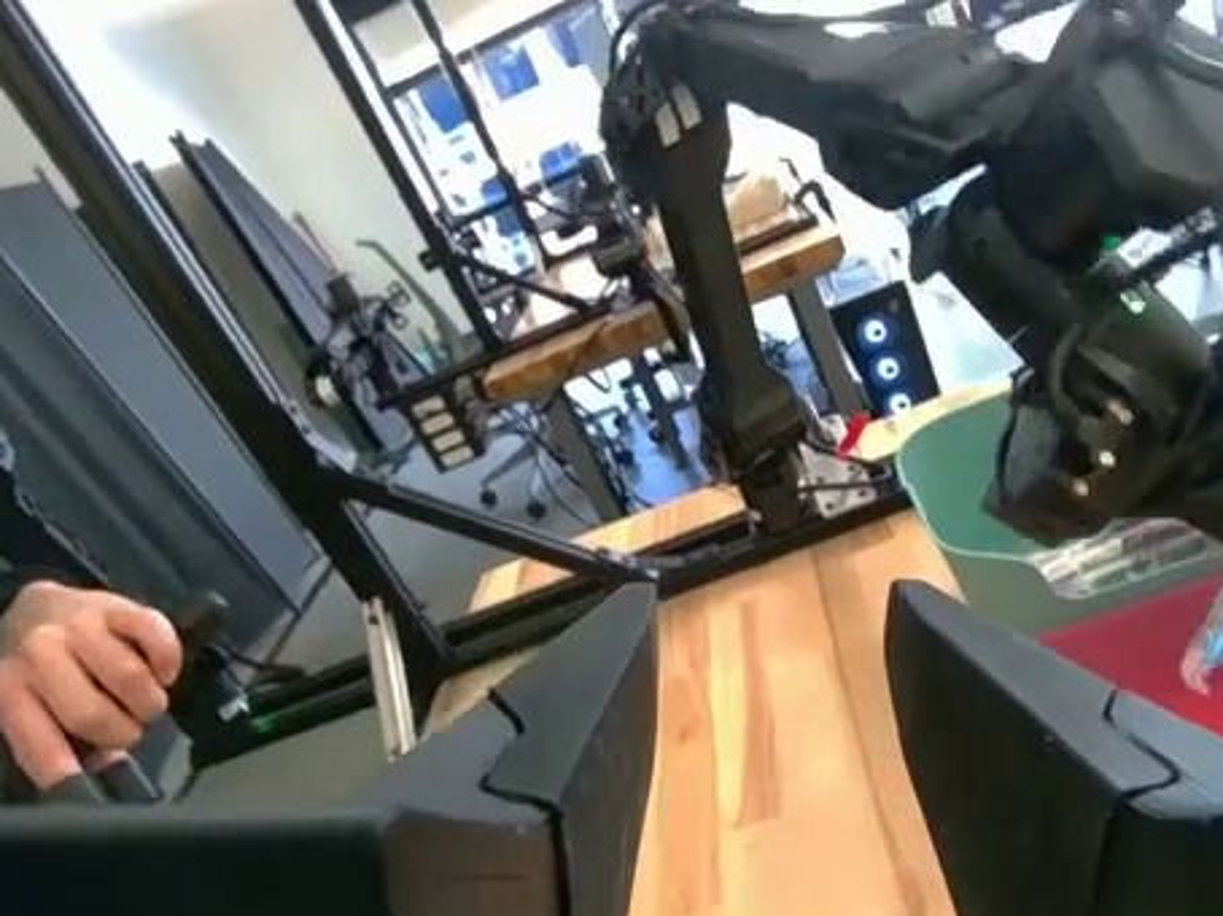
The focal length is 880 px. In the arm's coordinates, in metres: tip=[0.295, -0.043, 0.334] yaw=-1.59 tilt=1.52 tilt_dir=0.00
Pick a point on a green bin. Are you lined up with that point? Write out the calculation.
Green bin: at (1014, 596)
Spot straight below the gripper: below the picture
Offset right in the picture ~ 0.065 m
Offset up in the picture ~ 0.328 m
Picture right, in the arm's axes = (cos(yaw), sin(yaw)) = (cos(-1.59), sin(-1.59)) = (-0.019, -1.000)
Picture up, in the arm's axes = (-sin(yaw), cos(yaw)) = (1.000, -0.019)
Move = offset right * picture right + offset up * picture up = 0.065 * (-0.019, -1.000) + 0.328 * (1.000, -0.019) = (0.327, -0.071) m
Target = tip + move = (0.295, -0.043) + (0.327, -0.071) = (0.622, -0.114) m
Distance to move = sqrt(0.327**2 + (-0.071)**2) = 0.335 m
Lined up (within 0.02 m)? 0.335 >= 0.02, so no
